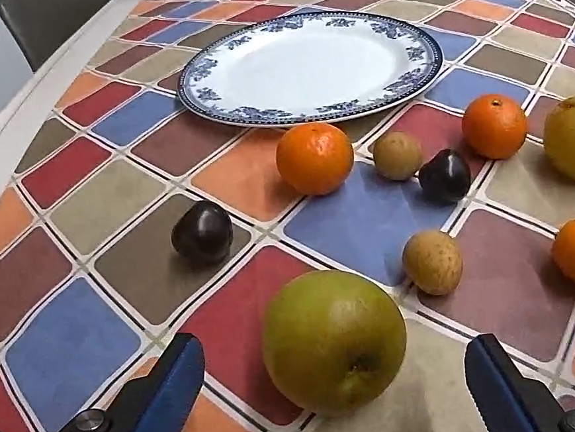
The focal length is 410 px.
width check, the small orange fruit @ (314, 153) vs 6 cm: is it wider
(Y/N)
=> N
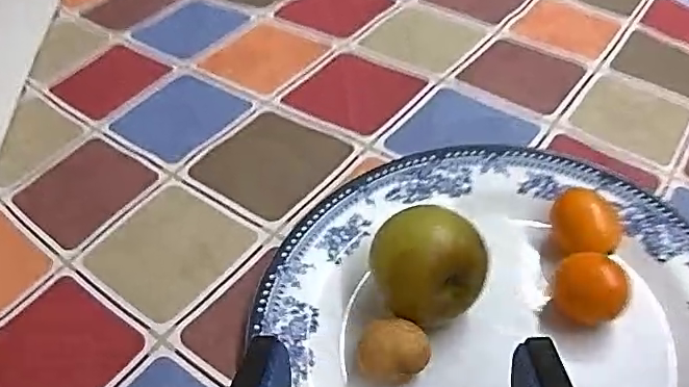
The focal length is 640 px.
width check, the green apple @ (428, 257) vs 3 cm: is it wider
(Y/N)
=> Y
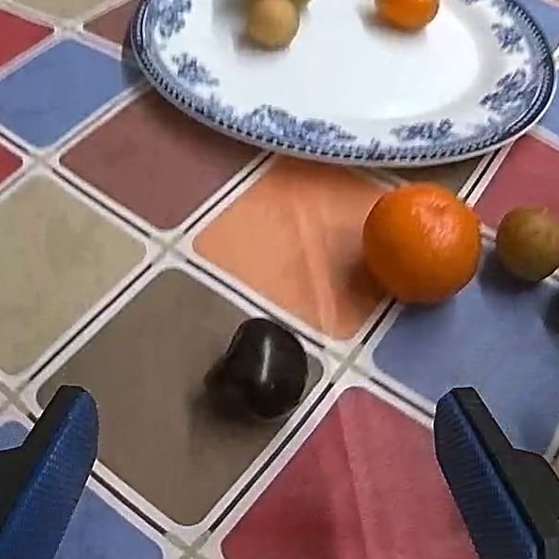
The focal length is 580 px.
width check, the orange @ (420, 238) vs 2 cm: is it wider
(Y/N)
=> Y
